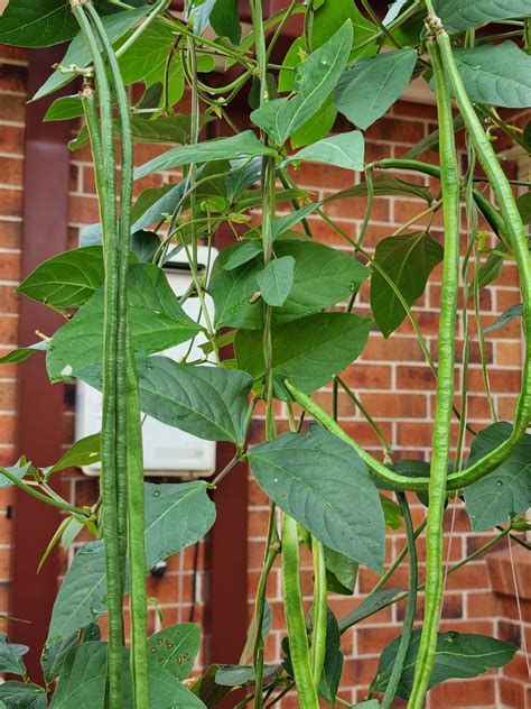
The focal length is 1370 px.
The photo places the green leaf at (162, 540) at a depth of 0.89 meters.
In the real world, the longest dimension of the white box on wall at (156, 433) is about 0.58 meters.
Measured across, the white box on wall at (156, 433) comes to 0.37 meters.
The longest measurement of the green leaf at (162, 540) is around 0.14 meters.
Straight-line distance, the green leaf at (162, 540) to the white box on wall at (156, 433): 2.53 meters.
